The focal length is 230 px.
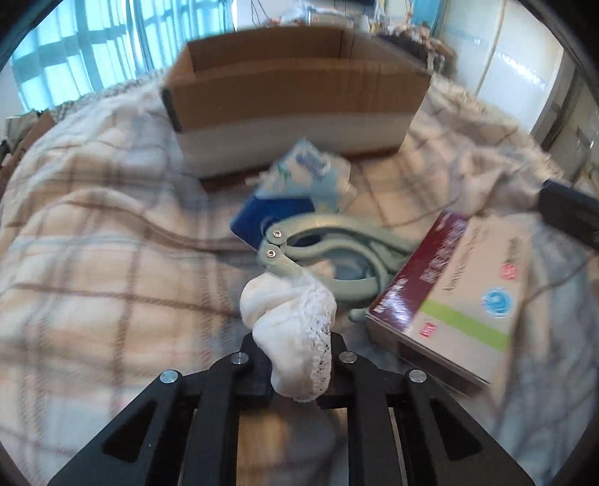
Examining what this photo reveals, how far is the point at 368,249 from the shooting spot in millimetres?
136

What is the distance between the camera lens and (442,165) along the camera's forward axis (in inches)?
7.61

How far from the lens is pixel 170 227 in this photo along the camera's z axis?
14.9cm

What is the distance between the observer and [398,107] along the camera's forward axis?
0.155 metres

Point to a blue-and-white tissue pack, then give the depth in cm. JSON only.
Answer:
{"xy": [299, 180], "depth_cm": 13.1}

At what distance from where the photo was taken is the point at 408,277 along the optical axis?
0.108m

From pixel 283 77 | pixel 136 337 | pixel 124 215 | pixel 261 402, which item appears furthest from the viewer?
pixel 124 215

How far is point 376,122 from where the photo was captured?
167 mm

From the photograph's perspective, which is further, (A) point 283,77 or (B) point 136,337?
(A) point 283,77

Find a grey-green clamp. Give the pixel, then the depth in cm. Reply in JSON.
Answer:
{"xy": [328, 247], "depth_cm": 13.1}

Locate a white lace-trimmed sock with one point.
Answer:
[292,325]

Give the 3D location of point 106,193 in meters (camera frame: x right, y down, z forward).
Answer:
(-0.150, -0.051, 0.138)

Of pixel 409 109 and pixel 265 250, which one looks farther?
pixel 409 109

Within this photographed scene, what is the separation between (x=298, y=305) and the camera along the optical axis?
0.086 meters

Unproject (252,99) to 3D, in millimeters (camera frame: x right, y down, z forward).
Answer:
(-25, -104, 126)

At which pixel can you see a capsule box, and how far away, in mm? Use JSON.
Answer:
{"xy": [456, 299], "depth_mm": 86}

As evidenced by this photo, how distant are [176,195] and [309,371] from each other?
0.168 meters

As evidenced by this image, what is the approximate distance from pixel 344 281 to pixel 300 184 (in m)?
0.062

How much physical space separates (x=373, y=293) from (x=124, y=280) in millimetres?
144

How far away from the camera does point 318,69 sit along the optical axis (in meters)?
0.114
